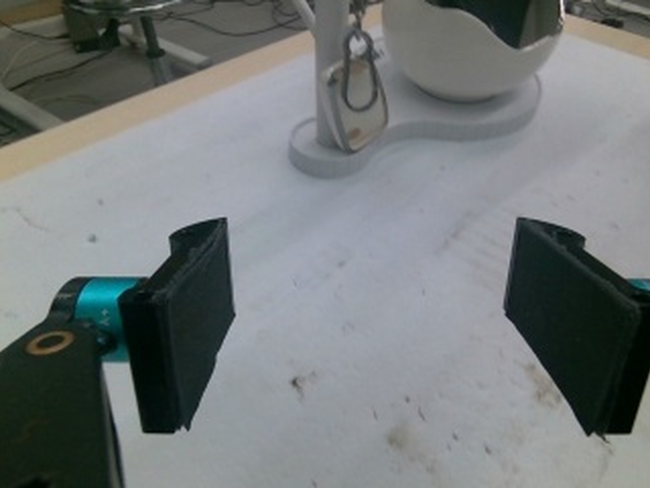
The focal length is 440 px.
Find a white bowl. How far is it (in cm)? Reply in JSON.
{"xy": [466, 66], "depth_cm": 30.7}
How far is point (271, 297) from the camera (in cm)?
23.7
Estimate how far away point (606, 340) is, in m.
0.076
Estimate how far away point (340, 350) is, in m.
0.218
